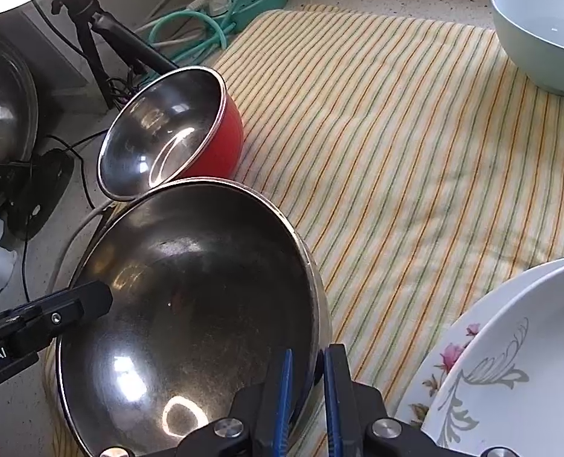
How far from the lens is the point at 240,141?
0.24m

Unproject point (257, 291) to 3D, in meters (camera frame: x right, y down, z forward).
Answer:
(-0.011, 0.028, 0.163)

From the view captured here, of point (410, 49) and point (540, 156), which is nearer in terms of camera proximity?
point (540, 156)

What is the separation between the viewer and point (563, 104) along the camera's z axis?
19.7 cm

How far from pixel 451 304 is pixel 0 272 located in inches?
19.35

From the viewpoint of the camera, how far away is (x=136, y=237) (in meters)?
0.18

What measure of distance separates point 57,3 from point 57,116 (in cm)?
30.5

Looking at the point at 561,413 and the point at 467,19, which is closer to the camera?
the point at 561,413

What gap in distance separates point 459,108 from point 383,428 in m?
0.22

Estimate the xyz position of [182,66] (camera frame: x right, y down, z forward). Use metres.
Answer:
(-0.124, -0.201, 0.417)

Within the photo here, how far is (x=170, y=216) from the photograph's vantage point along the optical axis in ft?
0.59

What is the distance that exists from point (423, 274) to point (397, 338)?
0.04 m

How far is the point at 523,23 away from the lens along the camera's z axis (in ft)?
0.67

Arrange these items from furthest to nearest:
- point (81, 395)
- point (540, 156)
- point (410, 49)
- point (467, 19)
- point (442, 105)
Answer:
point (467, 19), point (410, 49), point (442, 105), point (540, 156), point (81, 395)

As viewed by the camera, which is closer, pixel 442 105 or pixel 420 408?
pixel 420 408

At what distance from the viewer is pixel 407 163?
0.710 feet

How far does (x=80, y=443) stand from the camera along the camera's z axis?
0.14 meters

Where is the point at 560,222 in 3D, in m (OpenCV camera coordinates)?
(0.154, -0.007, 0.166)

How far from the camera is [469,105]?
0.22 metres

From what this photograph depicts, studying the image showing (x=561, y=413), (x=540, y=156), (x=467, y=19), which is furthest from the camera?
(x=467, y=19)

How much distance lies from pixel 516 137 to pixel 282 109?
0.558 ft

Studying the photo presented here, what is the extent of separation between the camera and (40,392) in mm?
287

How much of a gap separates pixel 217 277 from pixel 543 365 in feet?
0.50
